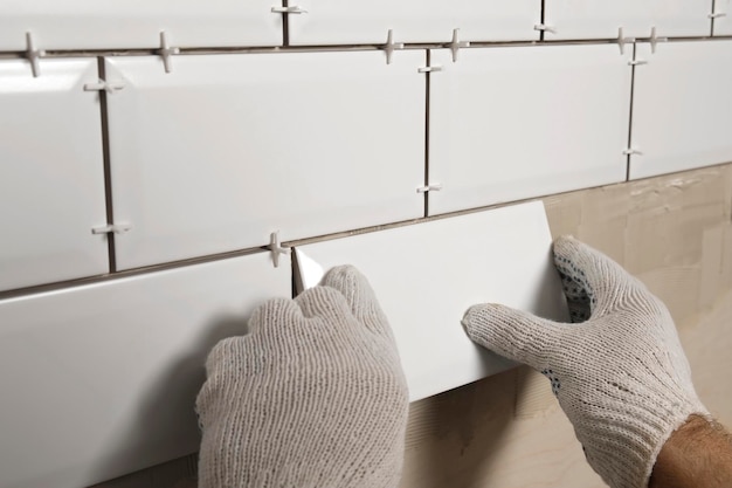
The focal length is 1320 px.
Q1. Where along the depth axis is the white plastic tile spacer at [33, 55], counting from the camera in centimeters? Reply in plain English.
A1. From the lens, the white plastic tile spacer at [33, 55] is about 59.7 centimeters away.

Q2. Quick one: depth of the white ceramic tile at [262, 150] in centimeters? Reply in plain English.
A2. Measured from the camera, the white ceramic tile at [262, 150] is 67.9 centimeters away.

Q3. In this picture, how far from the camera is the point at [168, 224] in centimeters? Reply in plain English.
A3. The point at [168, 224] is at a depth of 65.4 centimeters.

